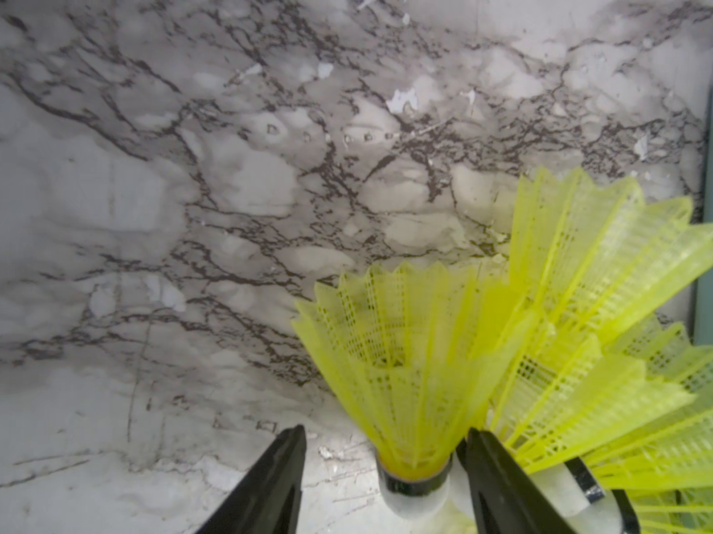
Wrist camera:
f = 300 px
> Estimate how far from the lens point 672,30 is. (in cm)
13.3 centimetres
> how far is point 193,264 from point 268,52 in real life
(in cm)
7.2 centimetres
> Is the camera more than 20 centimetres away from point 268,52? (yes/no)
no
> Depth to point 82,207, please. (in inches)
4.0 inches
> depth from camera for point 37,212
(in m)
0.099 metres
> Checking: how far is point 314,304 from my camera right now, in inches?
4.3 inches
